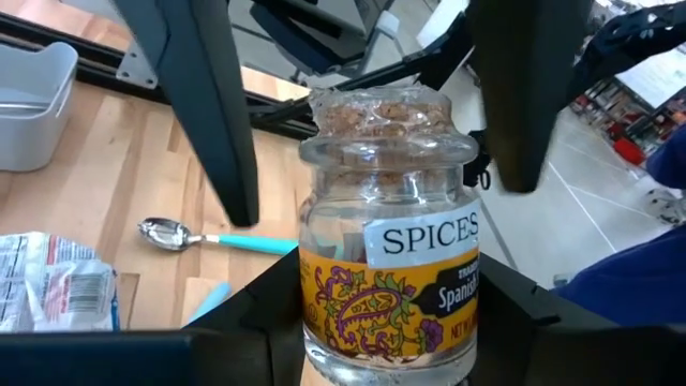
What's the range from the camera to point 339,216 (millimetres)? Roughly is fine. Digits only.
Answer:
65
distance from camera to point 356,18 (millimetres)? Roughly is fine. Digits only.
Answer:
1018
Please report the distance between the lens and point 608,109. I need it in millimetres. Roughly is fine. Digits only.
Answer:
4765
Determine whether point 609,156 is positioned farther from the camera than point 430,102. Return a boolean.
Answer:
True
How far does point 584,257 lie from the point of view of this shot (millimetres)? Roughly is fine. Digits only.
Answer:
2730
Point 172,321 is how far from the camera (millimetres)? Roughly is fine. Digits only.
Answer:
338
